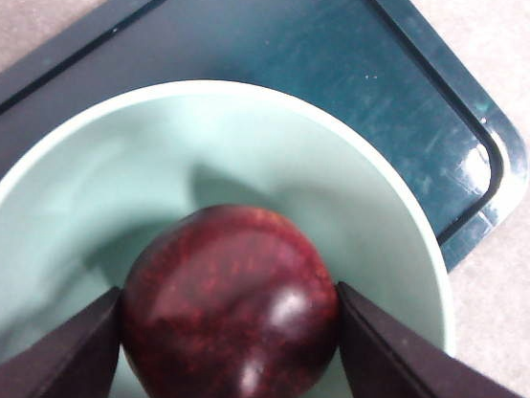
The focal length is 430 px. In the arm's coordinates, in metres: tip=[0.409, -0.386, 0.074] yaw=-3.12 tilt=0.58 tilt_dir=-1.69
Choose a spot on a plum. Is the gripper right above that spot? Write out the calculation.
Plum: at (229, 336)
Where the gripper would land: (234, 297)
Offset right in the picture ≈ -0.004 m
Offset up in the picture ≈ -0.007 m
Picture right, in the arm's axes = (cos(yaw), sin(yaw)) = (cos(-3.12), sin(-3.12)) = (-1.000, -0.022)
Picture up, in the arm's axes = (-sin(yaw), cos(yaw)) = (0.022, -1.000)
Move = offset right · picture right + offset up · picture up = -0.004 · (-1.000, -0.022) + (-0.007) · (0.022, -1.000) = (0.004, 0.007) m
Goal = tip + move = (0.409, -0.386) + (0.004, 0.007) = (0.413, -0.379) m
Distance to move = √(0.004² + 0.007²) = 0.008 m
Lined up (within 0.02 m)? 0.008 < 0.02, so yes
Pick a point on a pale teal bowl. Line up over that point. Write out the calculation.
Pale teal bowl: at (205, 88)
Where the gripper would land: (234, 297)
Offset right in the picture ≈ -0.010 m
Offset up in the picture ≈ 0.053 m
Picture right, in the arm's axes = (cos(yaw), sin(yaw)) = (cos(-3.12), sin(-3.12)) = (-1.000, -0.022)
Picture up, in the arm's axes = (-sin(yaw), cos(yaw)) = (0.022, -1.000)
Move = offset right · picture right + offset up · picture up = -0.010 · (-1.000, -0.022) + 0.053 · (0.022, -1.000) = (0.011, -0.053) m
Goal = tip + move = (0.409, -0.386) + (0.011, -0.053) = (0.420, -0.439) m
Distance to move = √(0.011² + (-0.053)²) = 0.054 m
Lined up already (within 0.02 m)? 0.054 ≥ 0.02, so no
